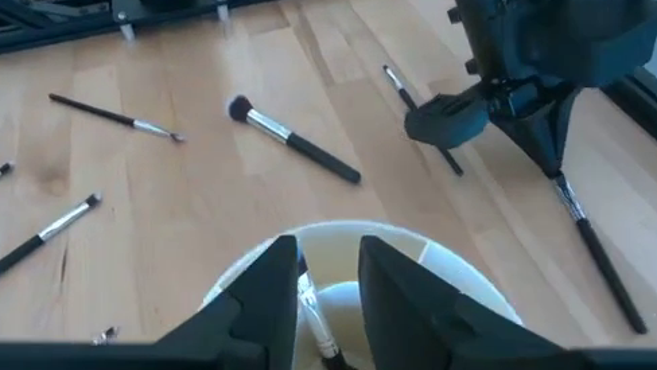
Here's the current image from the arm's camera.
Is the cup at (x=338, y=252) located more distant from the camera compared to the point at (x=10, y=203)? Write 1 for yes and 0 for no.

0

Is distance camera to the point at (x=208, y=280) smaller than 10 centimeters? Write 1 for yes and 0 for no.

0

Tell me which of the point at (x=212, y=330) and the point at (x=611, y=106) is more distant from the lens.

The point at (x=611, y=106)

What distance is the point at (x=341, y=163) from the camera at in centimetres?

38.4 centimeters

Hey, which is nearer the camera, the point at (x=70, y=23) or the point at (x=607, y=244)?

The point at (x=607, y=244)

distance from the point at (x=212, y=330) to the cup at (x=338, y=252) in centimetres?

19.4 centimeters

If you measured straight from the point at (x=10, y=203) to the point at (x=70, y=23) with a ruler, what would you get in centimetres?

24.2 centimeters

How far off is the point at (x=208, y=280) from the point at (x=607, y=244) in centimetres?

30.8 centimeters

